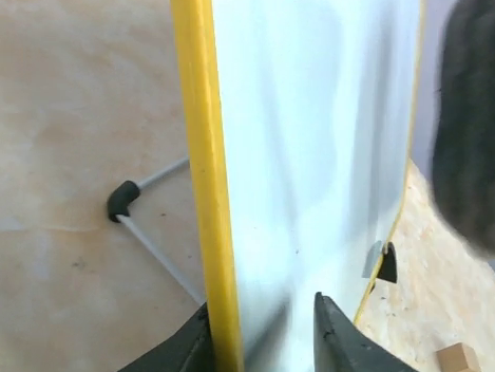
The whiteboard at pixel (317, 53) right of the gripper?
Yes.
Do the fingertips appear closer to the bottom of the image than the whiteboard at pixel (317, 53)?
Yes.
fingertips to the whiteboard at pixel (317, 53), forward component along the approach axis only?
~5.9 cm.
